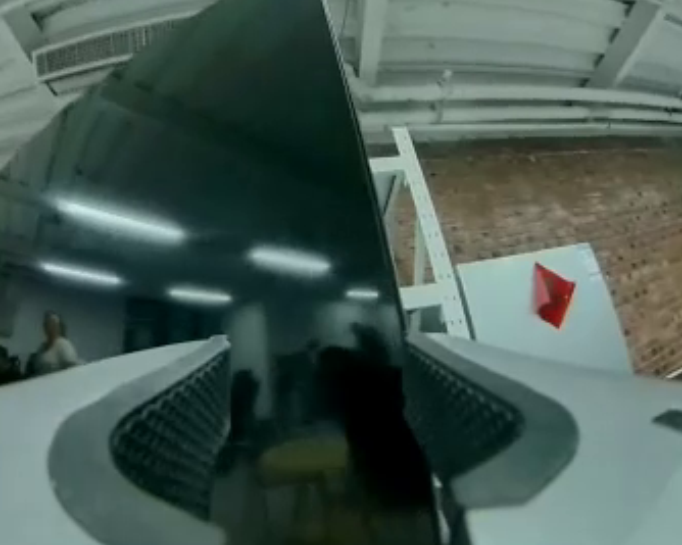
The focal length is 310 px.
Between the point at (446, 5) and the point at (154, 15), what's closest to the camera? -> The point at (154, 15)
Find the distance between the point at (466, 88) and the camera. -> 1.35 metres
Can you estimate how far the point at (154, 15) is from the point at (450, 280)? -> 1.82 metres
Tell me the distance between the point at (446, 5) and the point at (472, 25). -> 0.24 metres
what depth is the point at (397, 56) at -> 1.50 metres
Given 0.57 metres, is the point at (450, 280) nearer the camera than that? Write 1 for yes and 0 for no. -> 0
